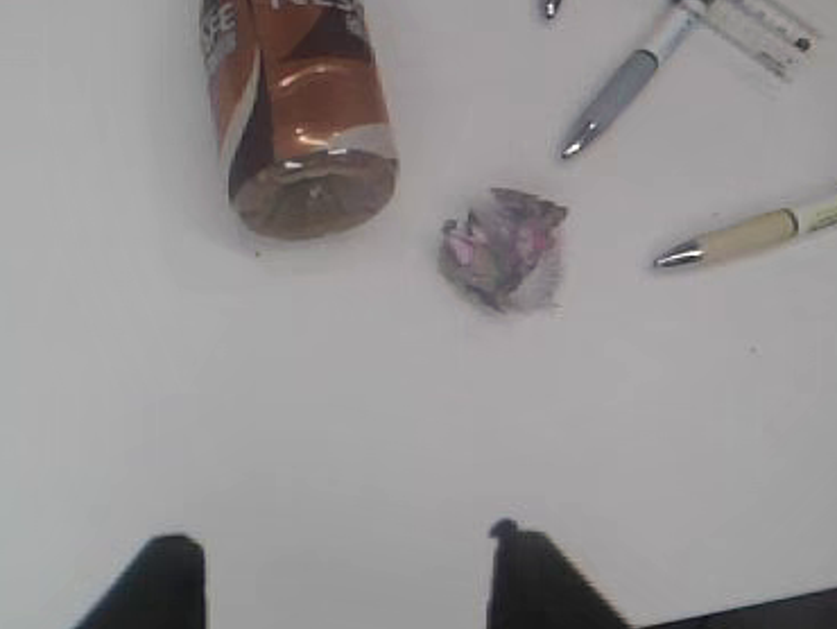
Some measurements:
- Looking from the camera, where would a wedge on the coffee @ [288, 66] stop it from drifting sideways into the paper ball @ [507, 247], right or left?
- Right
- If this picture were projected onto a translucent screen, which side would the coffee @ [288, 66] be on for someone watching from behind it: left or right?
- Right
